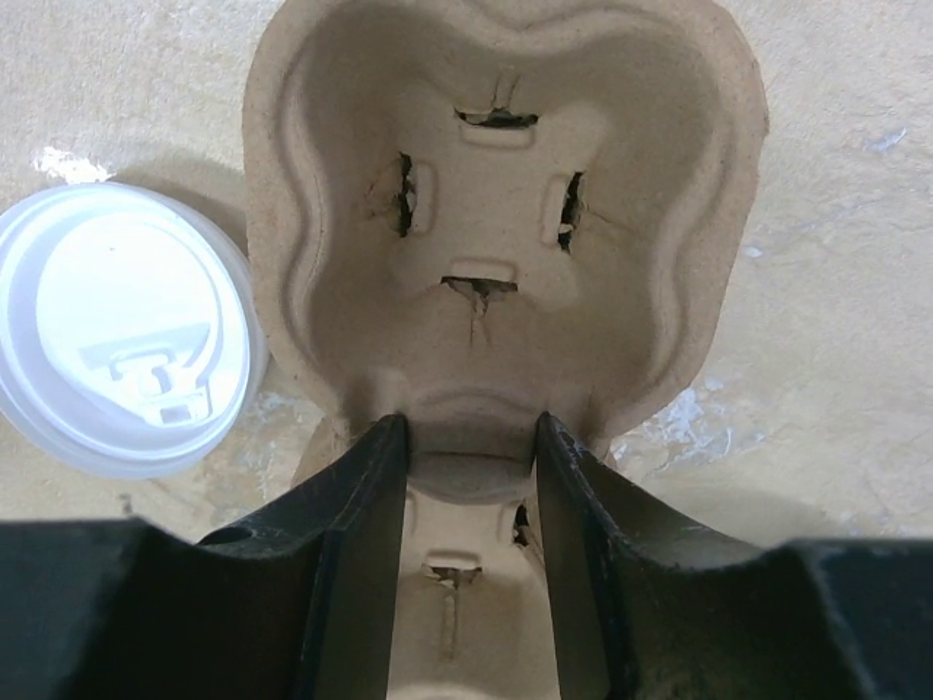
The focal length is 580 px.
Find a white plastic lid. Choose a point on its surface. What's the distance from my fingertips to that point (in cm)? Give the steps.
Where the fingertips would meet: at (472, 428), depth ≈ 14.9 cm
White plastic lid: at (134, 353), depth ≈ 19.4 cm
Ahead = object depth − fingertip depth = 19.4 − 14.9 = 4.5 cm
Right of the fingertips ≈ -11.6 cm
Down from the fingertips ≈ -2.0 cm
Straight-line distance = √(ahead² + right² + down²) = √(4.5² + (-11.6)² + (-2.0)²) = 12.6 cm
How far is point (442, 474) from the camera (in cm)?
14.8
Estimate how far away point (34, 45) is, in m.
0.173
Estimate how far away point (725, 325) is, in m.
0.214
